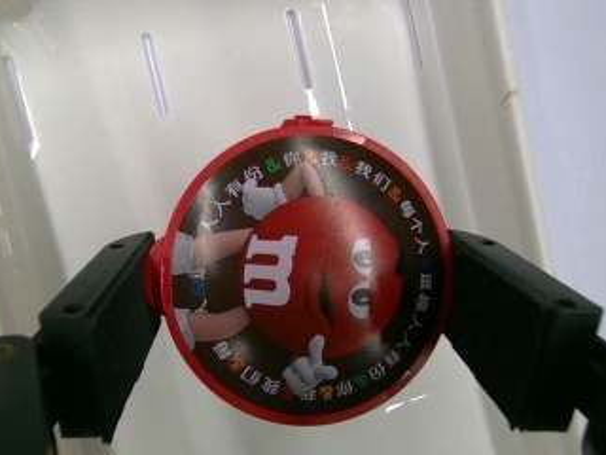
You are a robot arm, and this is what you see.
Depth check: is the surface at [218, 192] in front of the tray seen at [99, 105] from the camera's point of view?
yes
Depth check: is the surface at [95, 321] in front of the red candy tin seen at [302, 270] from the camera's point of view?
yes
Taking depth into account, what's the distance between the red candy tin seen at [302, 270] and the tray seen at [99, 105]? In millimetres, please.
127 millimetres
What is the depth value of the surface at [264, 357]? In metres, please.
0.084 metres
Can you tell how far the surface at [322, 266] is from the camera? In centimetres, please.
8.5 centimetres
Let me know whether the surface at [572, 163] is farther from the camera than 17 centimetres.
yes
